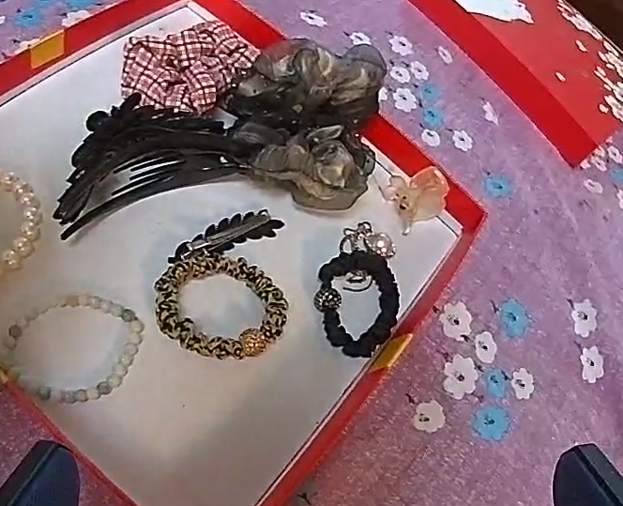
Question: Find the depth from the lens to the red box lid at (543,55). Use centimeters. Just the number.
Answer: 50.5

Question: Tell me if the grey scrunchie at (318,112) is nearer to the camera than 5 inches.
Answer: No

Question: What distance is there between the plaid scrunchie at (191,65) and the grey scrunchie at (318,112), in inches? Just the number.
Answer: 3.2

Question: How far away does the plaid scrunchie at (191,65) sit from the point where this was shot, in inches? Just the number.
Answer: 12.8

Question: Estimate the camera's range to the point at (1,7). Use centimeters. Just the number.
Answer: 34.5

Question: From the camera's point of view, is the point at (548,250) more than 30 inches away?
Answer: No

